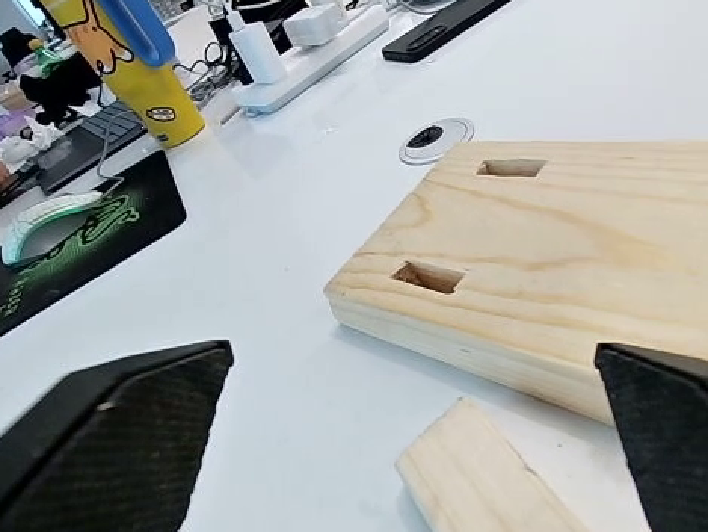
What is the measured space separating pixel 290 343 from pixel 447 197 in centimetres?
11.7

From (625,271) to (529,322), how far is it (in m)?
0.041

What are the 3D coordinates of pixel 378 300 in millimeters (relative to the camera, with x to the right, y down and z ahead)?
(11, 16, 208)

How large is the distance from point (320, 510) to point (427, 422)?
54 mm

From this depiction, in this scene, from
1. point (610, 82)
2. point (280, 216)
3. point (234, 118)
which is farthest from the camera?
point (234, 118)

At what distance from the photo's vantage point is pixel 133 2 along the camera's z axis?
56.7 cm

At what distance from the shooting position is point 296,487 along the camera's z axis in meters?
0.183

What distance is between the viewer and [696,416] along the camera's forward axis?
0.189 feet

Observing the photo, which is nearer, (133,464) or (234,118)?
(133,464)

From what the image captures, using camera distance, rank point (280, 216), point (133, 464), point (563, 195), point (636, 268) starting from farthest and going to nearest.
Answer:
1. point (280, 216)
2. point (563, 195)
3. point (636, 268)
4. point (133, 464)

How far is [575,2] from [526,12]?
0.051 meters

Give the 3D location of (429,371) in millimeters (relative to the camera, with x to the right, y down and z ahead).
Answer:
(34, 47, 197)

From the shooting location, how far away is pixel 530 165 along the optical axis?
0.241 m

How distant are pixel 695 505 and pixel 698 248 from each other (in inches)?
5.12

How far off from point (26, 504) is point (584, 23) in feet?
1.565

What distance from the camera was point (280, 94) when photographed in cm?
59.5

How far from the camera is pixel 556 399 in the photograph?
15.6 centimetres

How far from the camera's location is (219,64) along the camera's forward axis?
37.84 inches

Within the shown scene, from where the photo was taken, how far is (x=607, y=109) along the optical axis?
0.288 metres

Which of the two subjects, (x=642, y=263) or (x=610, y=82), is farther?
(x=610, y=82)

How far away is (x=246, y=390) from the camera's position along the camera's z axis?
241 millimetres

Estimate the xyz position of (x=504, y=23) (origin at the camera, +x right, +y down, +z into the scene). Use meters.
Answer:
(0.154, -0.243, 0.483)
